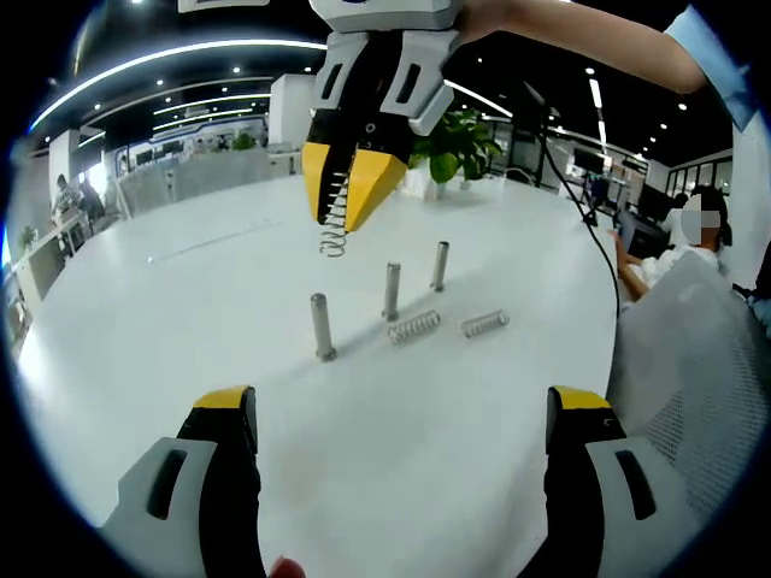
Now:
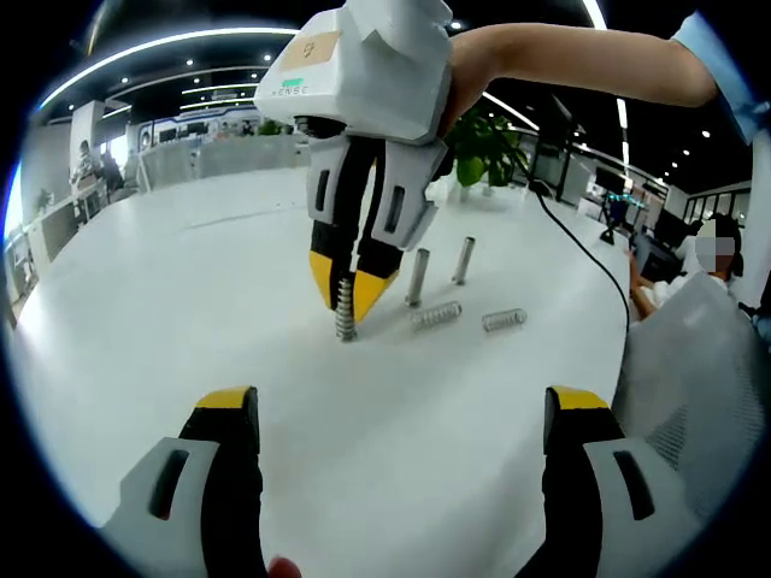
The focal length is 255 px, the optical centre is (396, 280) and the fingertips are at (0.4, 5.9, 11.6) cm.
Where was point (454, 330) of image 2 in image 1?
[435, 339]
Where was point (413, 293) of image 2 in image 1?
[390, 306]
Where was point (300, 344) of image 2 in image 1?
[283, 365]
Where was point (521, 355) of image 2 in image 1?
[506, 360]
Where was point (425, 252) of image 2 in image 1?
[396, 265]
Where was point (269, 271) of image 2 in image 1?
[249, 293]
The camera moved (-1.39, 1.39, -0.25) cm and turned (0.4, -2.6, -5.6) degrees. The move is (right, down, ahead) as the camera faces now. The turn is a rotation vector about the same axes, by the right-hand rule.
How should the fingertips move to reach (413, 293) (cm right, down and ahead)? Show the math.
Same point in image 1: (390, 306)
Lens distortion: small
With the camera's turn undone = (390, 306) rotated by (-0.4, 2.6, 5.6) degrees = (399, 308)
Parallax in y = 308 − 293 = 15 px
Pixels from centre = 308 − 280 = 28 px
Depth = (focal length × move down − pixels from centre × move ahead) ÷ parallax = (255 × 1.39 − 28 × (-0.25)) ÷ 15 = (354.45 − (-7)) ÷ 15 = 361.45 ÷ 15 = 24.1 cm
Right of the camera = (x − centre x) × depth ÷ focal length = (413 − 396) × 24.1 ÷ 255 = 1.6 cm
Down from the camera = (y − centre y) × depth ÷ focal length = (293 − 280) × 24.1 ÷ 255 = 1.2 cm
Offset = (right, down, depth) − fingertips = (1.6, 1.2, 24.1) − (0.4, 5.9, 11.6) = (1.2, -4.7, 12.5) cm
Is that point where the fingertips would close? no
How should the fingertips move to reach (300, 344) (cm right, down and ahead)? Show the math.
Same point in image 1: (283, 365)
Lens distortion: too large to triangulate
Depth by eye ≈ 18.8 cm
Right of the camera ≈ -7.6 cm
Down from the camera ≈ 5.1 cm
Offset = (right, down, depth) − fingertips = (-7.6, 5.1, 18.8) − (0.4, 5.9, 11.6) = (-8.0, -0.8, 7.2) cm
Is that point where the fingertips would close? no
